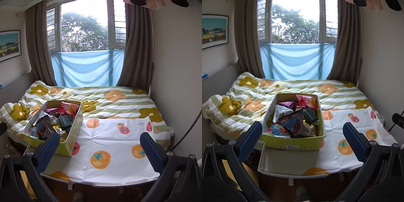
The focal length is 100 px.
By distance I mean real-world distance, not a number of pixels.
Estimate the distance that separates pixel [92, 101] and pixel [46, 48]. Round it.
Around 44 inches.
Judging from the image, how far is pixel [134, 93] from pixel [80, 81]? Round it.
I'd say 38 inches.
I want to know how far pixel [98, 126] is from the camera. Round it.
Roughly 21 inches.
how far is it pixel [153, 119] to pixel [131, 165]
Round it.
Best guess: 23 inches.
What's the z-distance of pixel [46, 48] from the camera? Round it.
45 inches or so.
